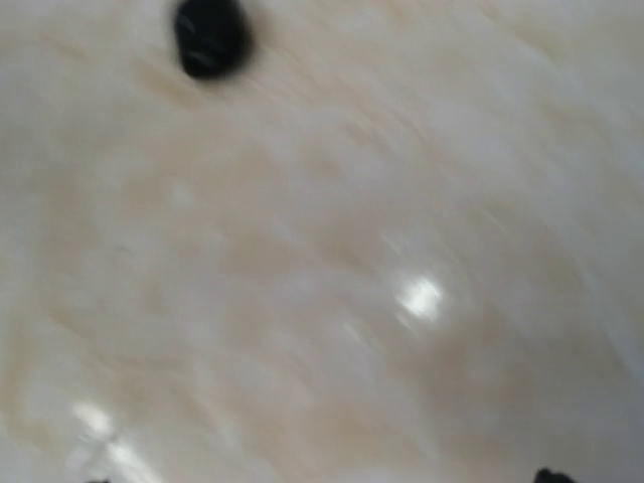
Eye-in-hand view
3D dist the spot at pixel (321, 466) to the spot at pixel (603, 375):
10.7 centimetres
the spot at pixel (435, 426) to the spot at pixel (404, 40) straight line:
17.3 centimetres
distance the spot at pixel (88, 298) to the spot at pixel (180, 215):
6.2 centimetres
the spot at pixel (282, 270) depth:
21.3 centimetres
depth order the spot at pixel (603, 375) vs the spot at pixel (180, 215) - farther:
the spot at pixel (180, 215)
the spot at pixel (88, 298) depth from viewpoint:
23.8 centimetres
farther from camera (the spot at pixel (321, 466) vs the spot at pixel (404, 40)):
the spot at pixel (404, 40)
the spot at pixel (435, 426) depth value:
17.5 centimetres
